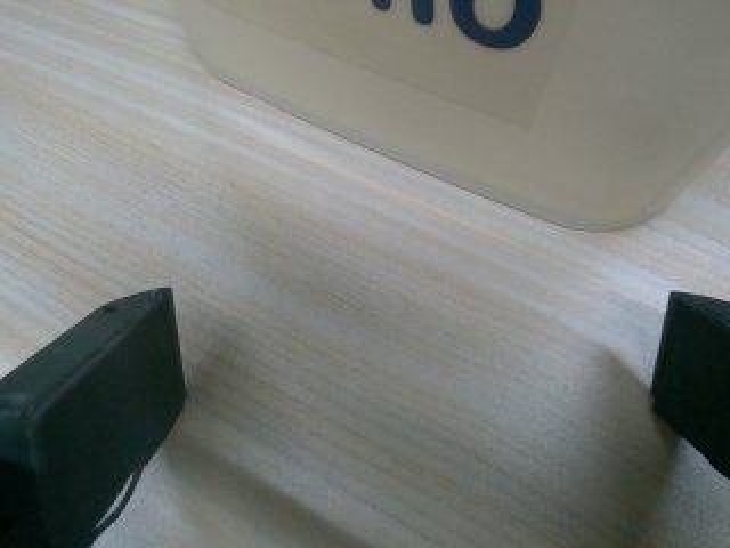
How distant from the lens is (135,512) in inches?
3.46

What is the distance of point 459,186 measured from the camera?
0.118 meters

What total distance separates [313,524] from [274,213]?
0.217 ft

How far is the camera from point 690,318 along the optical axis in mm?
75

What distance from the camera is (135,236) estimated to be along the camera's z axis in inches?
4.50

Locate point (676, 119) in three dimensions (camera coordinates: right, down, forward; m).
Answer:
(0.052, -0.026, 0.081)

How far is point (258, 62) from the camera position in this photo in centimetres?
12.0

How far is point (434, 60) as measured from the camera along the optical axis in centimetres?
9.1

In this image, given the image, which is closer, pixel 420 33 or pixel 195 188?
pixel 420 33

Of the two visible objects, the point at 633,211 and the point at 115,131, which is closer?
the point at 633,211

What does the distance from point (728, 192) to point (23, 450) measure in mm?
146

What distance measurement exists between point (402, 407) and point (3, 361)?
0.081 m

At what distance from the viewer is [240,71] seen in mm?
127

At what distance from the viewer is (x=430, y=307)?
0.105 metres

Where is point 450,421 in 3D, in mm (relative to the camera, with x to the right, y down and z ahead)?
(16, 28, 94)

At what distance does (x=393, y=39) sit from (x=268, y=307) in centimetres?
5.8

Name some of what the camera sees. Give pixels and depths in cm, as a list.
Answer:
- bin [530, 103]: 8.9 cm

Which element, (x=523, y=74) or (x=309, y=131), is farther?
(x=309, y=131)
